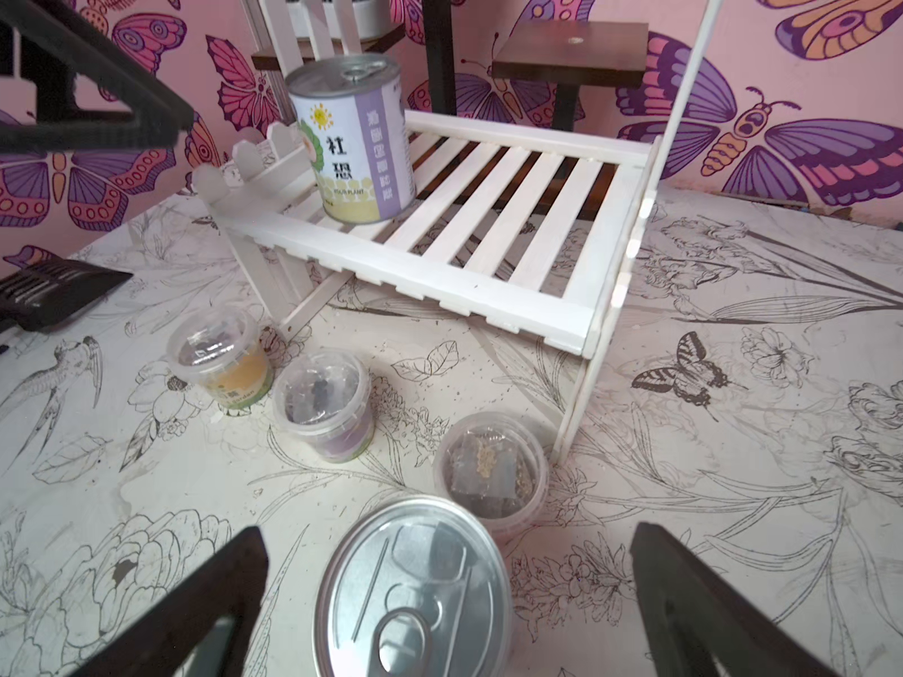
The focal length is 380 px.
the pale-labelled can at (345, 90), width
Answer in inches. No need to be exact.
about 3 in

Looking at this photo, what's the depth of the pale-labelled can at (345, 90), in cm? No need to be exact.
about 22 cm

